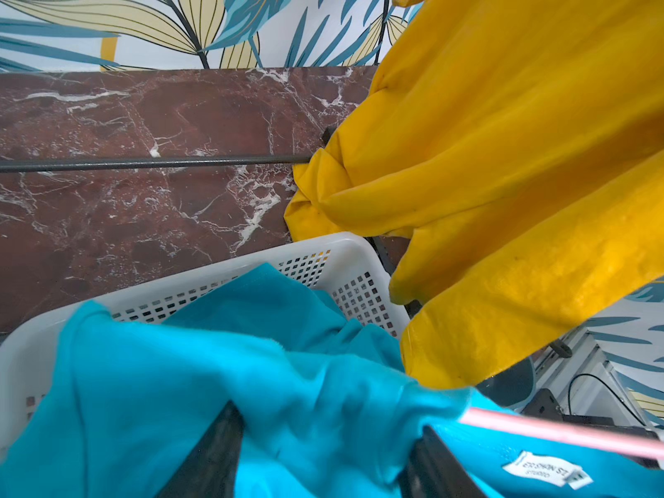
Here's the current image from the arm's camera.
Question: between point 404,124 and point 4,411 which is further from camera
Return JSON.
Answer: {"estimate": "point 404,124"}

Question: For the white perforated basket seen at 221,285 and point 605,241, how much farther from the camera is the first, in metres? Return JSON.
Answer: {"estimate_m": 0.152}

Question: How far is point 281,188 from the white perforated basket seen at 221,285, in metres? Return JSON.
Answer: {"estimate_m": 0.227}

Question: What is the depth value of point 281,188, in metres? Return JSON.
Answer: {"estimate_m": 0.460}

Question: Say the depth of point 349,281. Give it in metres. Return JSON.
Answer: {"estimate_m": 0.375}

